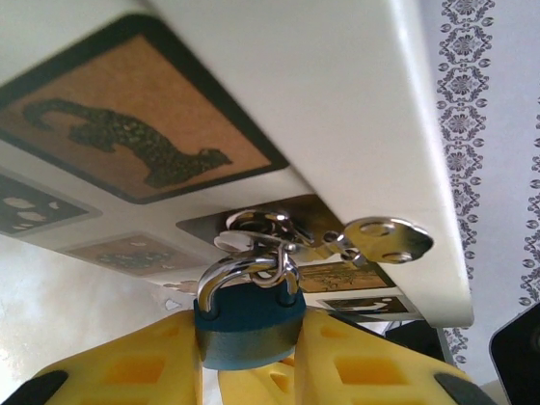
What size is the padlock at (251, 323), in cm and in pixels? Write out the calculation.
True span: about 2.6 cm
Endpoints: (234, 255), (262, 365)
Apparent span = sqrt((262 - 234)^2 + (365 - 255)^2) = 114 px
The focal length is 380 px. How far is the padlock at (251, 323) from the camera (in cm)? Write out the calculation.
Distance from the camera = focal length * true span / apparent span = 380 * 2.6 / 114 = 8.7 cm
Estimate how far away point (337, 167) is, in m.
0.059
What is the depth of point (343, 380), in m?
0.070
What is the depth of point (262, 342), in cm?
8.5
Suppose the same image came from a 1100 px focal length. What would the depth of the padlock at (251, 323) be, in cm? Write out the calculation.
Distance from the camera = focal length * true span / apparent span = 1100 * 2.6 / 114 = 25.1 cm
